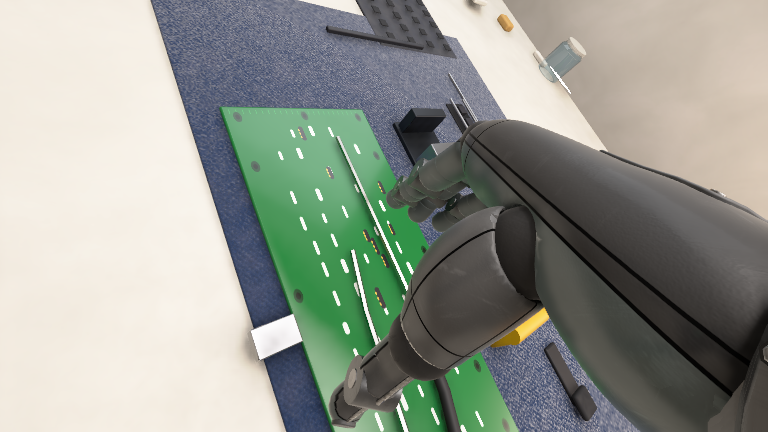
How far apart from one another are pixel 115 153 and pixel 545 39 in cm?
223.8

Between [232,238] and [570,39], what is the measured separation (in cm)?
160.2

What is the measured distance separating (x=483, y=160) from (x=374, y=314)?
44.2 cm

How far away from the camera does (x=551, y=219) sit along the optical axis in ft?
0.25

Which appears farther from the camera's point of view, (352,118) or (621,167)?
(352,118)

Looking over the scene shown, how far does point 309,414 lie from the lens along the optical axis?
1.359 feet

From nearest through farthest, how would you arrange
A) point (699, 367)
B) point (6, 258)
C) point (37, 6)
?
point (699, 367)
point (6, 258)
point (37, 6)

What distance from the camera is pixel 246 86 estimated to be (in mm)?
600

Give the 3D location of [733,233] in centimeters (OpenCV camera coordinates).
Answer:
(5.9, 0.3, 5.4)

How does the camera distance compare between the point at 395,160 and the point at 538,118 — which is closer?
the point at 395,160

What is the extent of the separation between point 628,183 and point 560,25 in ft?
7.60

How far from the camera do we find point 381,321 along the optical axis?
514mm

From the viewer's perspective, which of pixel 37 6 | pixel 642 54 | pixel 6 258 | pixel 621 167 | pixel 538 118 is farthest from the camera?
pixel 642 54

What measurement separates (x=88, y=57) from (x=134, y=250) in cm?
32.3

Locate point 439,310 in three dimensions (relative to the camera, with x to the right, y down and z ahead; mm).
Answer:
(16, 28, 95)

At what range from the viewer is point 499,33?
1.46 meters

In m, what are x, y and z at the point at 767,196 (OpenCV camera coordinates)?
(1.651, -0.084, 1.377)

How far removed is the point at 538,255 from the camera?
0.08m

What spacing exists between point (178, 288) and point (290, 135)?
1.033 feet

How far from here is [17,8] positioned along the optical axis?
1.526ft

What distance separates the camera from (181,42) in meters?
0.57

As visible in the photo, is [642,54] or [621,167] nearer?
[621,167]

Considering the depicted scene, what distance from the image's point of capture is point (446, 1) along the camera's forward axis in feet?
4.29
